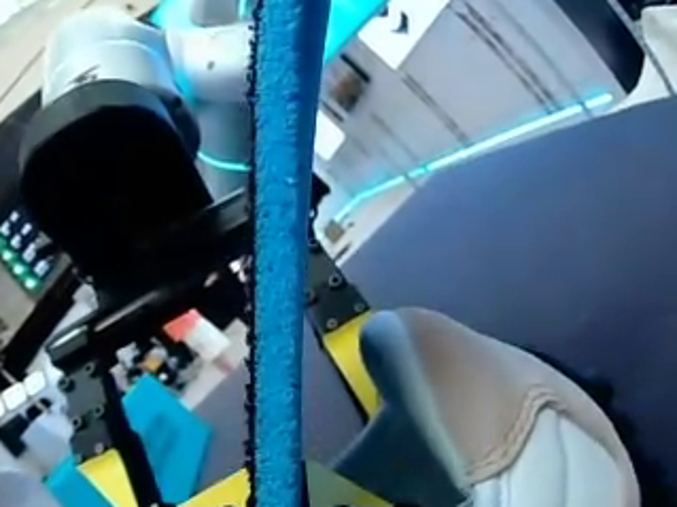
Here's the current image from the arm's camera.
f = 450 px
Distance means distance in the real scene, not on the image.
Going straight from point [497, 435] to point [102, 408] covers 15 centimetres.
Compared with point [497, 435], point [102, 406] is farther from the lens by 8 centimetres.
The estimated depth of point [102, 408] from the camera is 15 centimetres.
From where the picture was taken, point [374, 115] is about 520 centimetres away.
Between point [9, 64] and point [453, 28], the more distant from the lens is point [9, 64].
